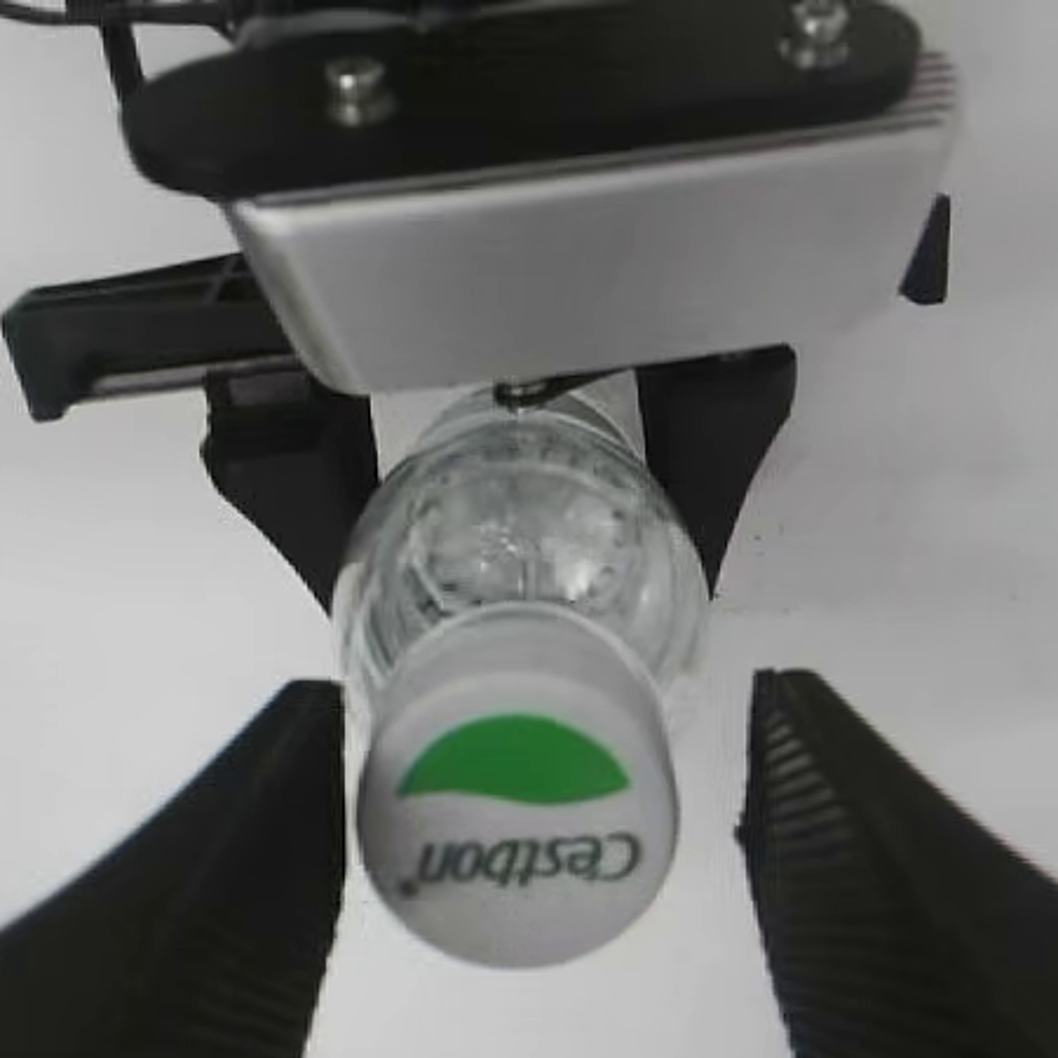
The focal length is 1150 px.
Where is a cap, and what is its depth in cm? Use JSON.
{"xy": [512, 810], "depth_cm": 10.8}
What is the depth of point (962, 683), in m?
0.284
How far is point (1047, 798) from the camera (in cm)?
28.9
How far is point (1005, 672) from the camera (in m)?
0.283
